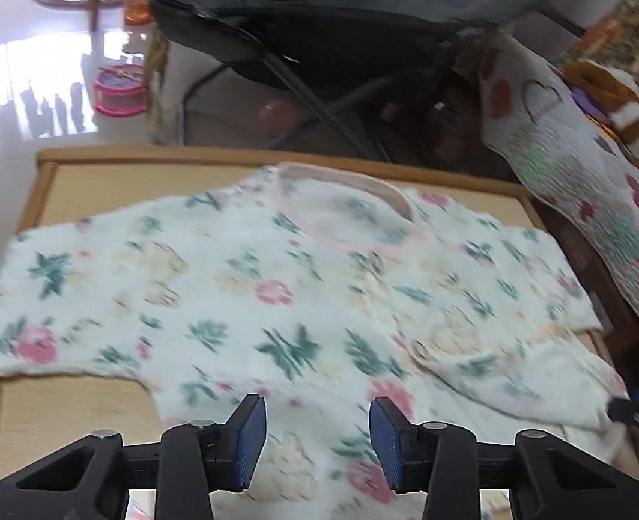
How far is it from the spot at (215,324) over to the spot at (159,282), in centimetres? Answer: 4.7 centimeters
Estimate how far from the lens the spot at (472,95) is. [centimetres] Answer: 117.4 centimeters
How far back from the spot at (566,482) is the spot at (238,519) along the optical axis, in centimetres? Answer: 12.3 centimeters
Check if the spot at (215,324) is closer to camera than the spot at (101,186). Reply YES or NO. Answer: YES
